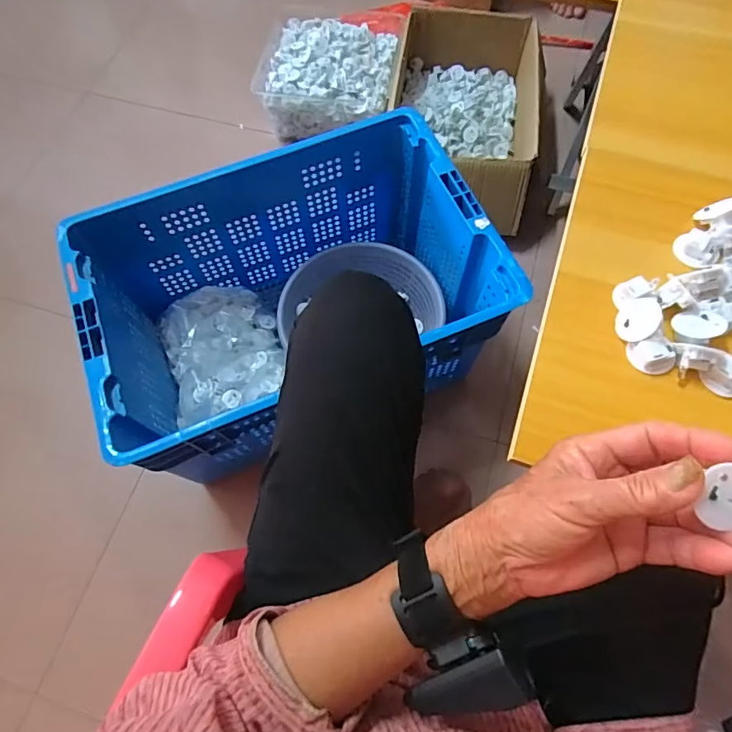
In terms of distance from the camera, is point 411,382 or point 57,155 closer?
point 411,382

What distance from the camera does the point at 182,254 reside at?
843 mm

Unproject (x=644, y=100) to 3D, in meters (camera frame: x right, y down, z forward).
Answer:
(0.263, -0.252, 0.458)

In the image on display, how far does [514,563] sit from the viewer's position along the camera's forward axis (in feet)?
0.884

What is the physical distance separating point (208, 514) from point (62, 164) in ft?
3.189

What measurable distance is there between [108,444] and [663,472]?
57.8 centimetres

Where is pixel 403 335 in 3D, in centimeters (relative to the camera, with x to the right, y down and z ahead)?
(3.5, -2.8, 44.4)

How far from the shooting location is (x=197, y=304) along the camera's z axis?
34.41 inches

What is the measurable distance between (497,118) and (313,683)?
120.0 cm

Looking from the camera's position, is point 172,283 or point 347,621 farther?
point 172,283

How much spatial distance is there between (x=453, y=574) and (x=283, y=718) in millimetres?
131

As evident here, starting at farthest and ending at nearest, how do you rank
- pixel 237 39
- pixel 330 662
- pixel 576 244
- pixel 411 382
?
1. pixel 237 39
2. pixel 411 382
3. pixel 576 244
4. pixel 330 662

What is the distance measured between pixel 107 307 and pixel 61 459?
0.662 m

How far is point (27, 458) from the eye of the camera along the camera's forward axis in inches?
43.12

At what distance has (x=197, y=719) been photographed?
261mm

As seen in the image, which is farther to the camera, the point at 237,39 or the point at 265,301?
the point at 237,39

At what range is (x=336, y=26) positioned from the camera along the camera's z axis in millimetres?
1114

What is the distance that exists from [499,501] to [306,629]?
148mm

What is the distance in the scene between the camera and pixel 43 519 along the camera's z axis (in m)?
1.120

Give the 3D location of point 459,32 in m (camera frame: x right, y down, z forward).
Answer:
(0.221, -0.786, 1.140)

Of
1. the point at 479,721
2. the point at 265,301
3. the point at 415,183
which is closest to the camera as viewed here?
the point at 479,721

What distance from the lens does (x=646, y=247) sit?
1.289ft

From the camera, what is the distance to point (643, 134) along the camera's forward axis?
45.5 centimetres
